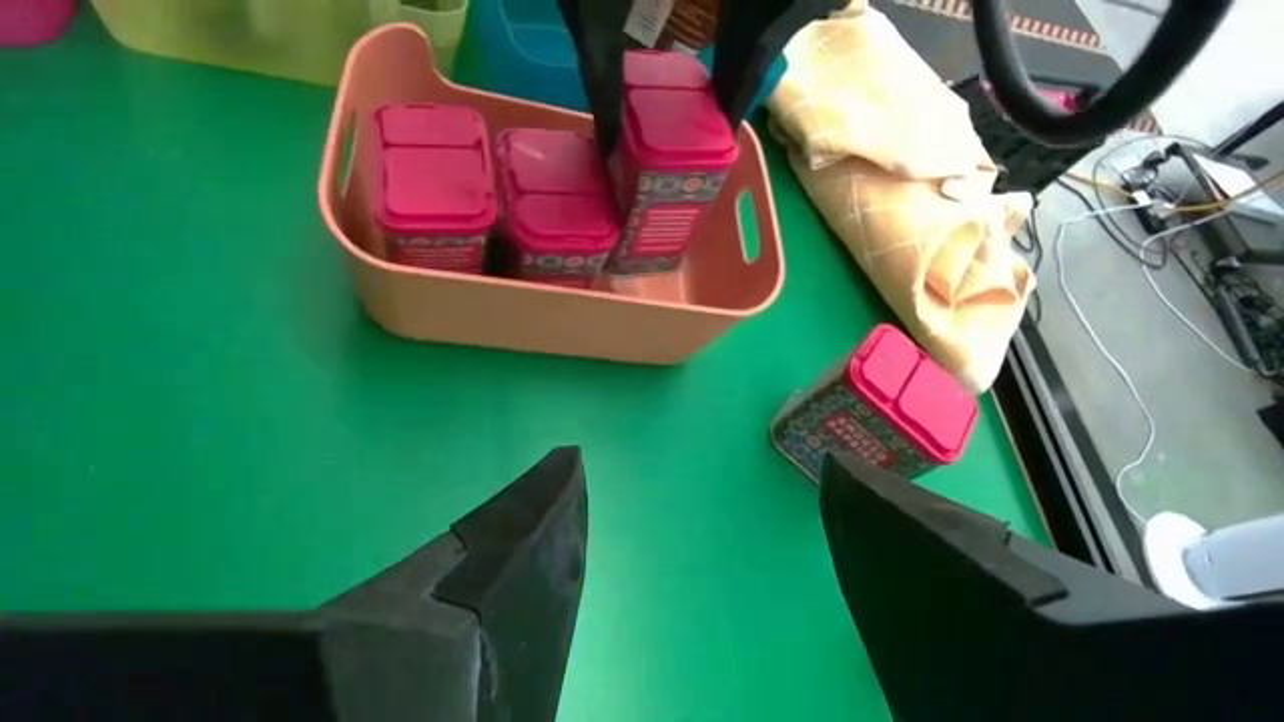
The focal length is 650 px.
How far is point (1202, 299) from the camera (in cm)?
232.0
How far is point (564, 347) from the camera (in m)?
0.33
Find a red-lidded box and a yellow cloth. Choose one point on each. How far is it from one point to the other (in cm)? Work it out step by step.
Red-lidded box: at (889, 410), depth ≈ 29.6 cm
Yellow cloth: at (893, 167), depth ≈ 43.2 cm
Offset in the image plane ≈ 16.2 cm
Depth offset = 43.2 - 29.6 = 13.6 cm
Total distance = √(offset in the image plane² + depth offset²) = √(16.2² + 13.6²) = 21.2 cm
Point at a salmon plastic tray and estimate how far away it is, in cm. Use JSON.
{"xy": [645, 319], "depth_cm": 30.3}
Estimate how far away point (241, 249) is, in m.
0.31
